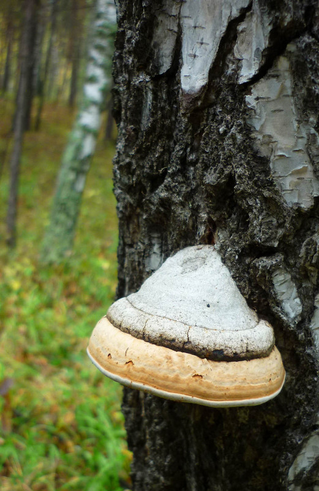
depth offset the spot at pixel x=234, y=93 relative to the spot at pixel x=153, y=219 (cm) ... -8.3
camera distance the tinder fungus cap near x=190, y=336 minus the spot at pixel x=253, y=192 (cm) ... -5.0
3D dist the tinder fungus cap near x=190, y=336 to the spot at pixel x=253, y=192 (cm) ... 13.3
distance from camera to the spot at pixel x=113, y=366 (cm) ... 32.2
